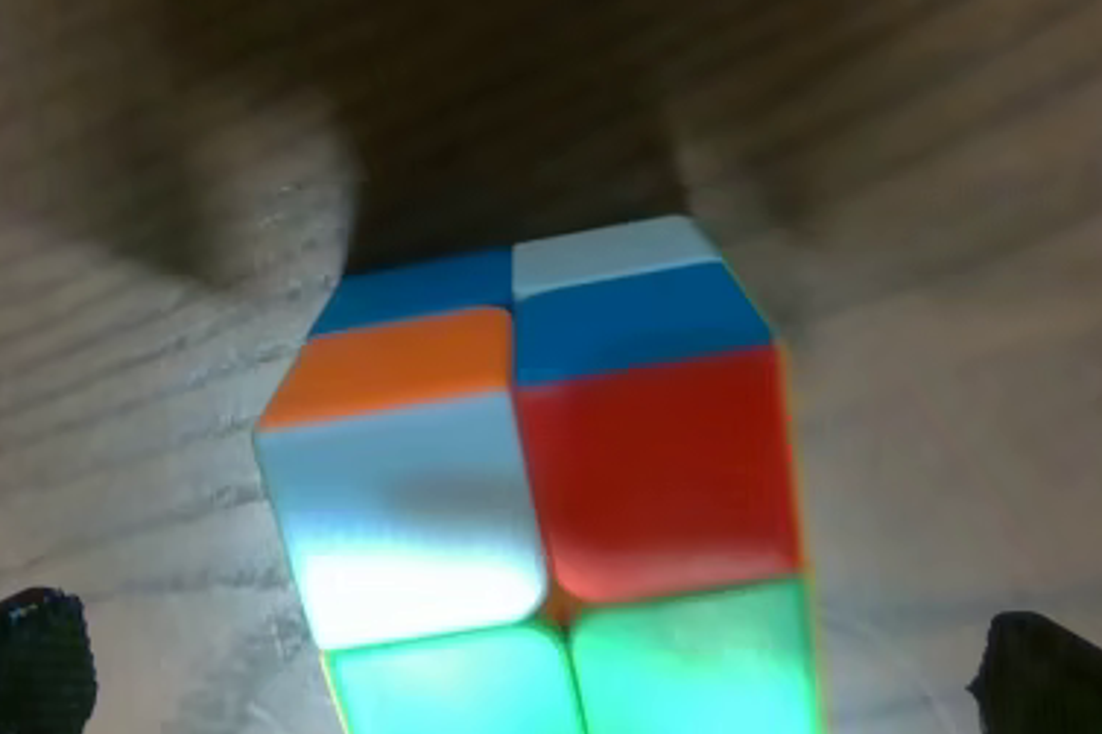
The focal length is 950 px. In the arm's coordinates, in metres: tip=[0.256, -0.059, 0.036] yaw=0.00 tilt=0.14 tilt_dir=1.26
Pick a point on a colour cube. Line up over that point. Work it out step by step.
Colour cube: at (524, 460)
Going straight down, the gripper lands at: (524, 677)
Gap right in the image ≈ -0.001 m
Gap up in the image ≈ 0.024 m
Image right, in the arm's axes = (cos(yaw), sin(yaw)) = (cos(0.00), sin(0.00)) = (1.000, 0.000)
Image up, in the arm's axes = (-sin(yaw), cos(yaw)) = (0.000, 1.000)
Move = gap right × image right + gap up × image up = -0.001 × (1.000, 0.000) + 0.024 × (0.000, 1.000) = (-0.001, 0.024) m
New position = tip + move = (0.256, -0.059) + (-0.001, 0.024) = (0.255, -0.035) m
Distance to move = √((-0.001)² + 0.024²) = 0.024 m
Lined up already (within 0.02 m)? 0.024 ≥ 0.02, so no
